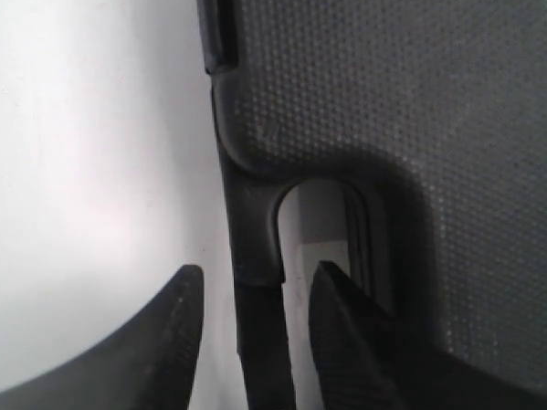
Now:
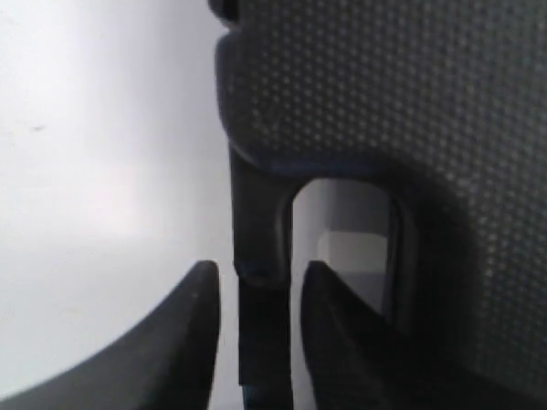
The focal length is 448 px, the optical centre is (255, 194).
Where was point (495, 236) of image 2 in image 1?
moved
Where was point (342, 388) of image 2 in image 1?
on the gripper
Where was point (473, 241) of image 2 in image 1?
moved
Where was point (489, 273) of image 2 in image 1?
moved
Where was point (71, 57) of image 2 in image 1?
out of view
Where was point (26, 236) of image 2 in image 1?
out of view
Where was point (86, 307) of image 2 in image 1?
out of view
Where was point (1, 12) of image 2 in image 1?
out of view
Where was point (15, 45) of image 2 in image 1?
out of view
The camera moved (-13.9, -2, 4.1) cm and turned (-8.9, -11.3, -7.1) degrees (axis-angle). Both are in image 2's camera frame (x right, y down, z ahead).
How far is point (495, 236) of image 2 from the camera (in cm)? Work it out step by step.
Same point in image 1: it moved, so can't triangulate
Depth by eye: about 7.8 cm
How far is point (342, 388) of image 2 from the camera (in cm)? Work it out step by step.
Same point in image 1: it moves with the camera, so can't triangulate
Depth by eye: about 7.5 cm
